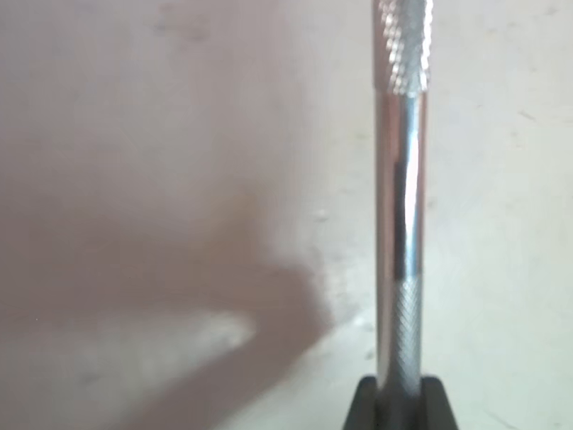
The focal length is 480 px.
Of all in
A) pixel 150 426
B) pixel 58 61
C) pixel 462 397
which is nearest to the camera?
pixel 58 61

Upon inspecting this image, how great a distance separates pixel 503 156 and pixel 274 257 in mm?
68

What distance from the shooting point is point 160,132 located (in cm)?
8.8

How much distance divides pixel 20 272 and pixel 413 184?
0.205 feet

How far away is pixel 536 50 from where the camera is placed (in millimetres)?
118

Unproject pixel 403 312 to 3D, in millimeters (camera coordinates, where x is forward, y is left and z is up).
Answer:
(81, -20, -15)

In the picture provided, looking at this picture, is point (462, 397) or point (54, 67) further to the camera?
point (462, 397)

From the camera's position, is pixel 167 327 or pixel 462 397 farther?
pixel 462 397

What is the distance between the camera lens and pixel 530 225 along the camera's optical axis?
13.3cm

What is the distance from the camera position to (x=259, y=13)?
0.088m

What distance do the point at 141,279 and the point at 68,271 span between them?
0.011 meters

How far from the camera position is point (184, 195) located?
0.306 feet

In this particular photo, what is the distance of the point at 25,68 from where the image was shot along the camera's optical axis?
7.9 cm

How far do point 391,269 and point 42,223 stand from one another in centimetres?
5.6

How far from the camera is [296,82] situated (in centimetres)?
9.5

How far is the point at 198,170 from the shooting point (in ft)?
0.305

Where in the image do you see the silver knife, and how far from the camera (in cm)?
(400, 133), 6.8 cm

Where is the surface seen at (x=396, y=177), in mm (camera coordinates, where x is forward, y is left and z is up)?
(71, -17, 5)
